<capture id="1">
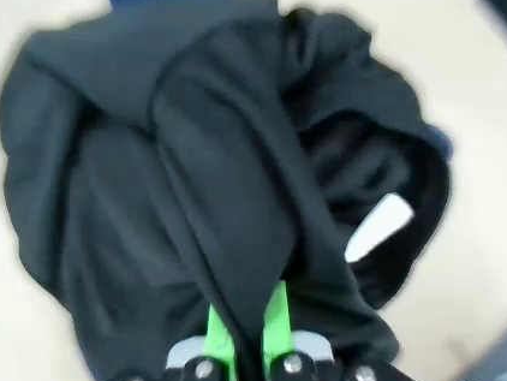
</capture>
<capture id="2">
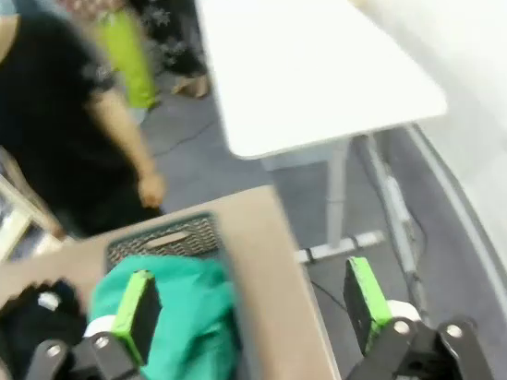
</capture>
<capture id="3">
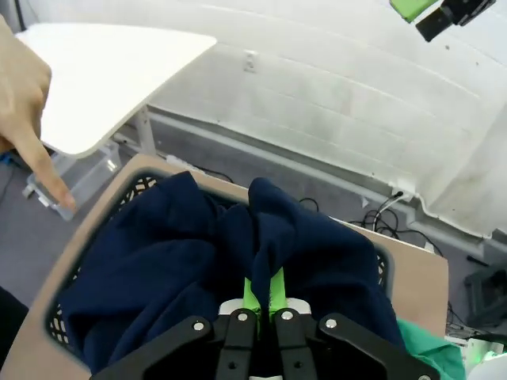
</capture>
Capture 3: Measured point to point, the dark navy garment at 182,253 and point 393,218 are 64.0 in apart.
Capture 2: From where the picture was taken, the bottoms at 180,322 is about 16.1 in away.
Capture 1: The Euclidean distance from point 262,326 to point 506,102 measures 11.4 in.
